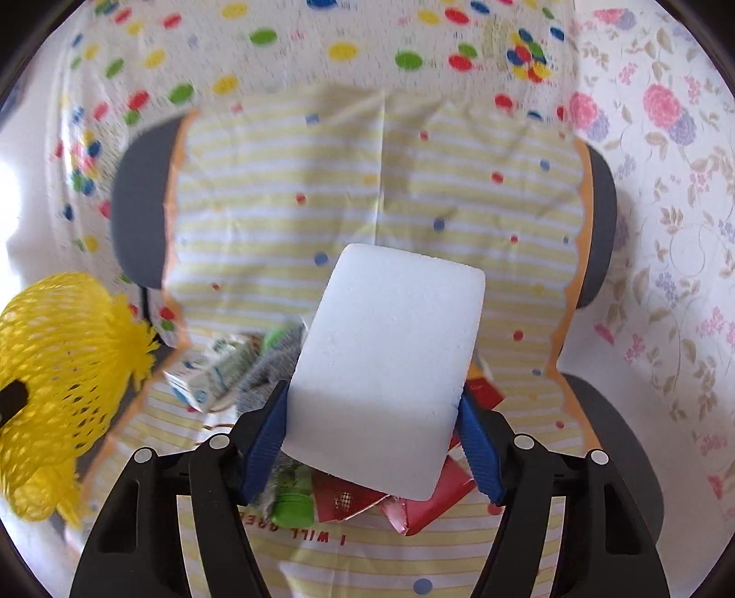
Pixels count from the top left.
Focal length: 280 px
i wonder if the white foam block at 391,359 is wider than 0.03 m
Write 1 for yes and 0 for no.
1

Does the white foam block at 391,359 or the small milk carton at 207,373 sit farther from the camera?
The small milk carton.

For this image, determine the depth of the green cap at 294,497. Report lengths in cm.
~15.9 cm.

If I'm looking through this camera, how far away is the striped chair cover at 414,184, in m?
~0.286 m.

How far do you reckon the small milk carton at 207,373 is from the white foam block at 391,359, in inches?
~9.9 in.

